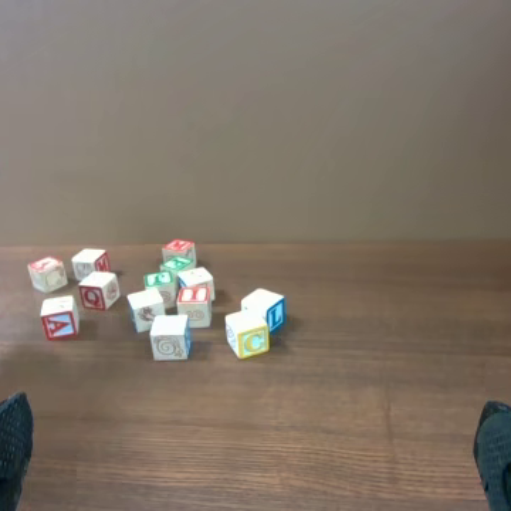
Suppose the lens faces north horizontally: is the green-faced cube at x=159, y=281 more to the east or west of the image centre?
West
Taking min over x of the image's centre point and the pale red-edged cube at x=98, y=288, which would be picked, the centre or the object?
The object
